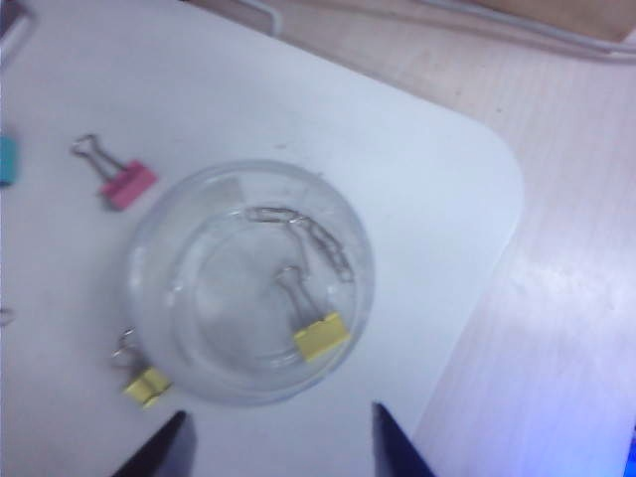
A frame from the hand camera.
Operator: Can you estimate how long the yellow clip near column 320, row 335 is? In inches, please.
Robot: 1.1 inches
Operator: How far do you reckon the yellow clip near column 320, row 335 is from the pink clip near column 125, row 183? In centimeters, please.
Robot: 13.1 centimeters
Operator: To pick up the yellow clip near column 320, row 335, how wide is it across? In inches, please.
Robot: 0.6 inches
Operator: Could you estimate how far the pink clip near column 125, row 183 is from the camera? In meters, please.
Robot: 0.241 meters
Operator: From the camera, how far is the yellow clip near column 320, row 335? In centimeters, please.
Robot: 23.0 centimeters
